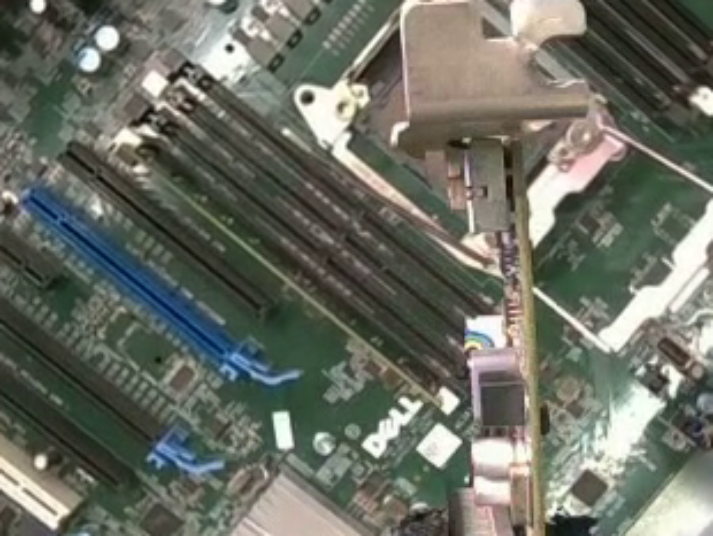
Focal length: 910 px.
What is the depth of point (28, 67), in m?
0.315
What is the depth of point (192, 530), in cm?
33.0
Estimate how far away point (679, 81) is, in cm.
31.6
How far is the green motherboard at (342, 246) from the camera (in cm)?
32.4
